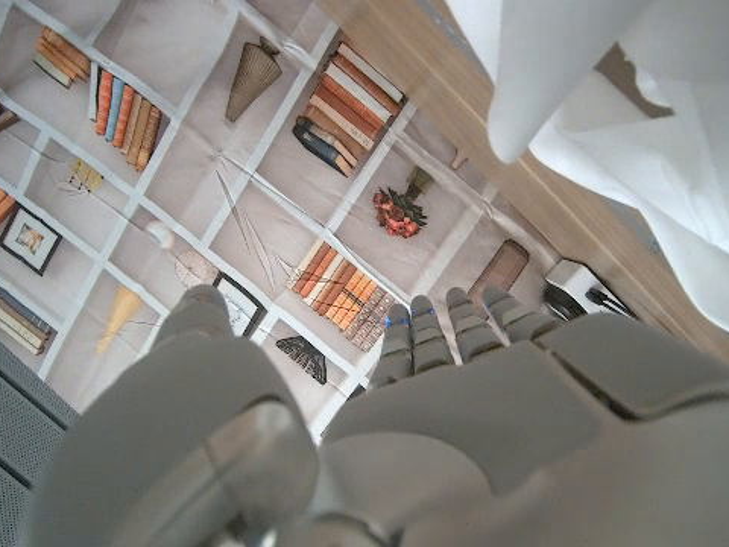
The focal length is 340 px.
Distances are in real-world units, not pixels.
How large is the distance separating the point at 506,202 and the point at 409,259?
18.7cm

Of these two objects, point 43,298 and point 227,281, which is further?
point 43,298

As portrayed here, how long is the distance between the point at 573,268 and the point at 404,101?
0.376 m

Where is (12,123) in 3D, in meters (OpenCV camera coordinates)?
(-0.658, -0.258, 0.687)

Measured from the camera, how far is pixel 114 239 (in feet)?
2.231

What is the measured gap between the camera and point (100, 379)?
717mm

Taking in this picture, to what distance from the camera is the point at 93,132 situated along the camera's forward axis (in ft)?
2.175

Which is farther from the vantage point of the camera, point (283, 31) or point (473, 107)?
point (283, 31)

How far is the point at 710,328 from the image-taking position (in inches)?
14.05

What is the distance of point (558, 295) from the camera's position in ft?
1.819

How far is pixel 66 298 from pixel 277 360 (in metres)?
0.447

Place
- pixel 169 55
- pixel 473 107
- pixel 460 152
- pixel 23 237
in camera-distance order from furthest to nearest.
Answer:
pixel 23 237
pixel 169 55
pixel 460 152
pixel 473 107

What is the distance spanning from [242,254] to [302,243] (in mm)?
117

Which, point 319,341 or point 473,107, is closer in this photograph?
point 473,107

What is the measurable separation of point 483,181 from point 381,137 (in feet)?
0.612

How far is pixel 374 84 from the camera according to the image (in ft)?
1.881

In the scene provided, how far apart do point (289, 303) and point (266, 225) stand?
0.444 ft

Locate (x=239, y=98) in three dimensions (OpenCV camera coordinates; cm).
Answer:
(-21.6, -28.1, 61.2)

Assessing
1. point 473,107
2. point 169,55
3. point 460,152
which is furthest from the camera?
point 169,55

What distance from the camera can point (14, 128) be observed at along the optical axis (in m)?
0.689

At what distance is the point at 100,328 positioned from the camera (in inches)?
27.77

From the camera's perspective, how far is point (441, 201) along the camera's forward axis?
1.896 feet

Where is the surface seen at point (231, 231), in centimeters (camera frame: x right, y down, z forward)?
(-24.1, -7.0, 63.9)
